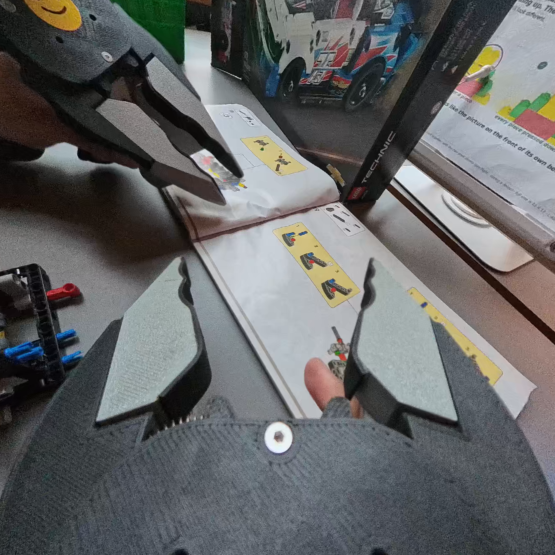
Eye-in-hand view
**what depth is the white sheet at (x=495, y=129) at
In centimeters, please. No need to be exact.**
25 centimeters

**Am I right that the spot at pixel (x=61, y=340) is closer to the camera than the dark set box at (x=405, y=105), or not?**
yes

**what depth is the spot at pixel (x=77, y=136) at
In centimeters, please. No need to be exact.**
17 centimeters

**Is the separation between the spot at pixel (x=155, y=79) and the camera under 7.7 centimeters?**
no

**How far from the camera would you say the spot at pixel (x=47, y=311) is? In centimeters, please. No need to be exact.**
15 centimeters

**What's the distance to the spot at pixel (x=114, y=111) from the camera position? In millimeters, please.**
154 millimeters

